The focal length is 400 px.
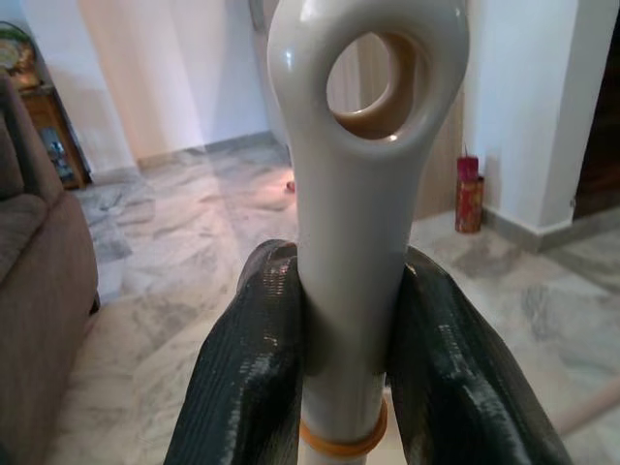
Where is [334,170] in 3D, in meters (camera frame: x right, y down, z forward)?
(0.003, -0.009, 0.061)

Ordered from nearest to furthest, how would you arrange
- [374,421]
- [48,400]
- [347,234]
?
[347,234] < [374,421] < [48,400]

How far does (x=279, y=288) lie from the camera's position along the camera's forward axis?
71 mm

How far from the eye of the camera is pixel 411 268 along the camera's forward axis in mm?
77

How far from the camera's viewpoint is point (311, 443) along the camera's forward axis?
0.303 feet

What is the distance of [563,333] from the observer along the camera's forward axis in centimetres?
103.2

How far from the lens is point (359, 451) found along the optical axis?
0.323 feet

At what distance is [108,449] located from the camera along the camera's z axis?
0.924 metres

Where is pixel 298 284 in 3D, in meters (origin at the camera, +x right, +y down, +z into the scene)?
(-0.003, 0.010, 0.074)

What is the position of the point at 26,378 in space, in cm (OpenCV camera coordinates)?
(-61.6, 31.6, 84.1)

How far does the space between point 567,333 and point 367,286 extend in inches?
47.03

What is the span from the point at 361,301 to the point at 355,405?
0.102 feet

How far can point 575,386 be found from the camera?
2.946ft

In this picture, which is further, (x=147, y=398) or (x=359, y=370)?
(x=147, y=398)

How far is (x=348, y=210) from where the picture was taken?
0.209 ft

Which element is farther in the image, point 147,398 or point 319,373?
point 147,398

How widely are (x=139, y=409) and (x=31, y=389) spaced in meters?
0.254

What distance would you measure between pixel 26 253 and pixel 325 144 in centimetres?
109.9

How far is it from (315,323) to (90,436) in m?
1.145

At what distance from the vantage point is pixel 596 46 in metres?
1.062

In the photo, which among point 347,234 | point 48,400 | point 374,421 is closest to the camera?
point 347,234

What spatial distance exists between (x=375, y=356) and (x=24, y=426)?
1041 mm

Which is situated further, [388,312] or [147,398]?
[147,398]
